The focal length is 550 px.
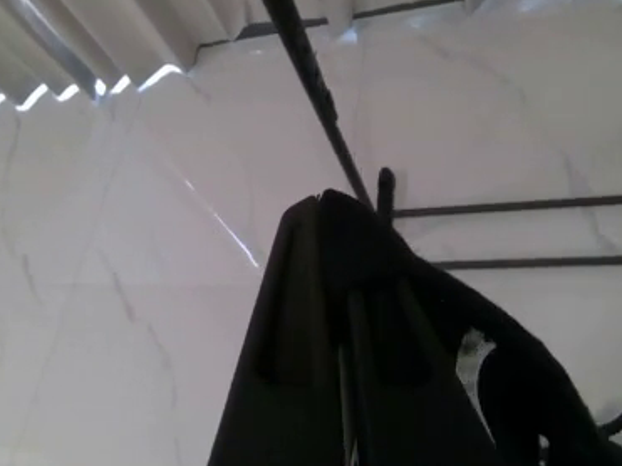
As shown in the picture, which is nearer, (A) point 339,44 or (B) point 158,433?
(B) point 158,433

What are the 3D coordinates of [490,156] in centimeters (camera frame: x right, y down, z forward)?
(43.4, -18.5, 135.0)

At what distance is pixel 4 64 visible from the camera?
196.6 cm

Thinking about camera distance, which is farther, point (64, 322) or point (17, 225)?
point (17, 225)

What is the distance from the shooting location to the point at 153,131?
69.58 inches

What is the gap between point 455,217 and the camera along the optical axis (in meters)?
1.30

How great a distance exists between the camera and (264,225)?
1.45 metres

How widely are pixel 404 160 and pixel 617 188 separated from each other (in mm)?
478

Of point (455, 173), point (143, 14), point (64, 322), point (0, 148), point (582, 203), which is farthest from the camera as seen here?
point (0, 148)

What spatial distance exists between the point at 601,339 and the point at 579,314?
0.199ft

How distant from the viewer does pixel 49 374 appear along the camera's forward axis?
4.671ft

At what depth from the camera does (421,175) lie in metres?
1.38

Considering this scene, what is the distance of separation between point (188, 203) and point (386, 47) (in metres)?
0.74

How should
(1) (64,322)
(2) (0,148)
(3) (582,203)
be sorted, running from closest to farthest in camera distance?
(3) (582,203) < (1) (64,322) < (2) (0,148)

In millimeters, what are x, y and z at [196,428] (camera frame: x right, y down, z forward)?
(-261, 449, 1236)

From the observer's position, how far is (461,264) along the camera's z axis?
1.23 m

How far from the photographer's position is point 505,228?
124.8cm

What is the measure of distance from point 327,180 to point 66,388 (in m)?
0.88

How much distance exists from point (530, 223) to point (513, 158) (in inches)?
7.18

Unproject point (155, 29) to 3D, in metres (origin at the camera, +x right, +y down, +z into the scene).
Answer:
(-0.496, -0.649, 1.702)

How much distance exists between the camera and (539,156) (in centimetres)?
131.0

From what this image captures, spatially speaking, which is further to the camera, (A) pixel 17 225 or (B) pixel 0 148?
(B) pixel 0 148

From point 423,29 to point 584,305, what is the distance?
912 millimetres
